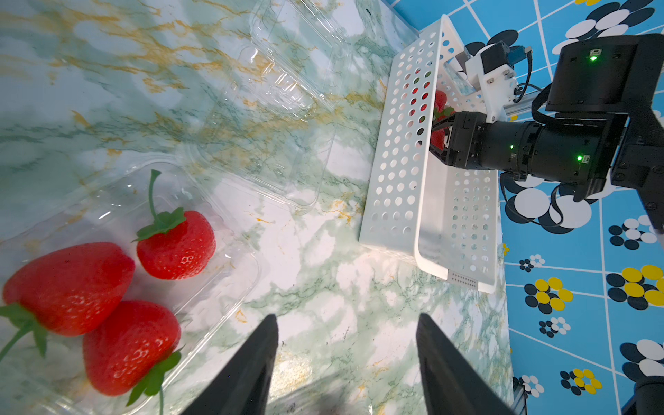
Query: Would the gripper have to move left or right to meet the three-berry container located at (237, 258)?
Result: From what I can see, left.
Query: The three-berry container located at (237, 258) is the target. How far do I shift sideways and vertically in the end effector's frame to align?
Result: Shift 0.085 meters to the left and 0.038 meters down.
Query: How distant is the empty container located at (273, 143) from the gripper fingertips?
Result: 0.165 meters.
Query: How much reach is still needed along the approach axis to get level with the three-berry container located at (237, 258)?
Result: Close to 0.082 meters.
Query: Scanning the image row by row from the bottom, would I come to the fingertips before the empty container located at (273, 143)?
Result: Yes.
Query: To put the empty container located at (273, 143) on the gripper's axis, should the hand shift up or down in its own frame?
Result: To aim directly at the empty container located at (273, 143), the end effector must shift, in its own frame, up.
